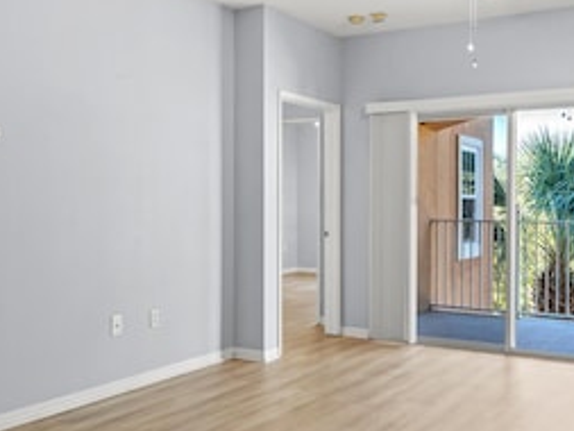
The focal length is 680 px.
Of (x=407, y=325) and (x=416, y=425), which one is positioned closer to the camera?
(x=416, y=425)

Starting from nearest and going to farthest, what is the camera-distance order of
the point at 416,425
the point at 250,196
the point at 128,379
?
the point at 416,425 → the point at 128,379 → the point at 250,196

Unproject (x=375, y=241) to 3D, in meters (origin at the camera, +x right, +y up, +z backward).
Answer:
(0.83, -0.24, -6.15)

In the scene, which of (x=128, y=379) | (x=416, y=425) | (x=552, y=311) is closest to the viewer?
(x=416, y=425)

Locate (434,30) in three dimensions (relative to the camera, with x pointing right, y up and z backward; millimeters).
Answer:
(1308, 1619, -5831)

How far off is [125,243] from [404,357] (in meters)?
2.38

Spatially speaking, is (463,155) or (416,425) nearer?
(416,425)

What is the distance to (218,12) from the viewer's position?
5348mm

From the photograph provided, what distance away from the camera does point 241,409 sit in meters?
4.12

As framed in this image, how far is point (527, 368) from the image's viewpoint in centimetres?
495

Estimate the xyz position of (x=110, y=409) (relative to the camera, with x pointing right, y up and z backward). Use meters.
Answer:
(-1.03, -1.16, -4.18)

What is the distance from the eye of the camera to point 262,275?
531cm

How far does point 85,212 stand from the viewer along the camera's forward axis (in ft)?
14.1

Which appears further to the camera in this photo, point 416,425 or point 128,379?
point 128,379

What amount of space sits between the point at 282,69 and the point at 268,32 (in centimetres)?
32

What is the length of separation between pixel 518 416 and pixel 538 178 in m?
3.52

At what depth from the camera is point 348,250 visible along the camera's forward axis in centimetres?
633

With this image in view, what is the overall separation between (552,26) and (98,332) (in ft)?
13.3

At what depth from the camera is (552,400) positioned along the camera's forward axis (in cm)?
414

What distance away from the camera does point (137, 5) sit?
4.65 m

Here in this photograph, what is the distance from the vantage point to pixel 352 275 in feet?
20.6

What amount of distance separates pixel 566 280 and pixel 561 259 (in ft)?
0.71

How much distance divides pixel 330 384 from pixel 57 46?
9.04 feet
